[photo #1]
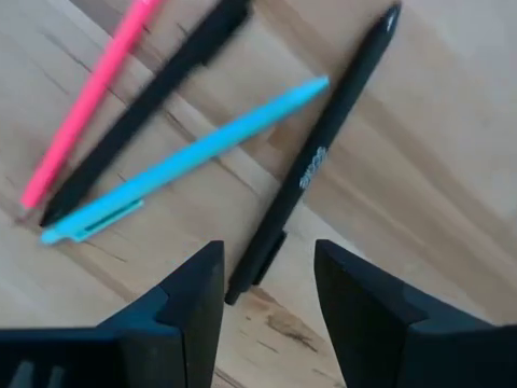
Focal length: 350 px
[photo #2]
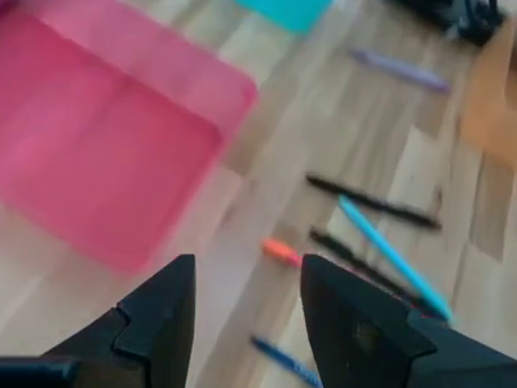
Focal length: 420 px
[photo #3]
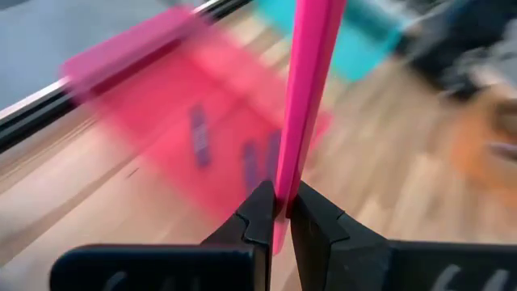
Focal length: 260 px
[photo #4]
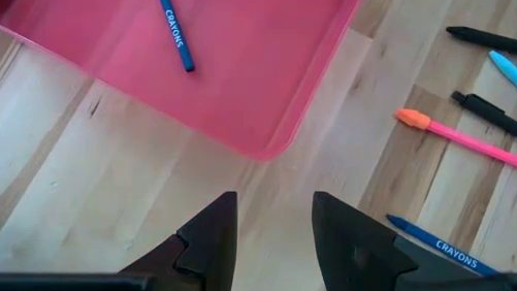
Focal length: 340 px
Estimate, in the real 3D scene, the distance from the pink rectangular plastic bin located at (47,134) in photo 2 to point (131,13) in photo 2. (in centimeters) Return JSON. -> {"estimate_cm": 12.4}
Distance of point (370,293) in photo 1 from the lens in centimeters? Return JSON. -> {"estimate_cm": 7.2}
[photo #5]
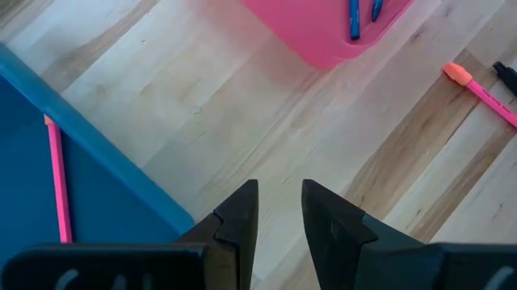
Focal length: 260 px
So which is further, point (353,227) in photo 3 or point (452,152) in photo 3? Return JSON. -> {"estimate": "point (452,152) in photo 3"}
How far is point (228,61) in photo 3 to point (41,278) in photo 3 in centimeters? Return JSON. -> {"estimate_cm": 32.2}
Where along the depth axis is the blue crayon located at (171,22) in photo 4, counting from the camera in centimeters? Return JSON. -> {"estimate_cm": 26.1}
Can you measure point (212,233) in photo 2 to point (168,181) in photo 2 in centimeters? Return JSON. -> {"estimate_cm": 5.9}
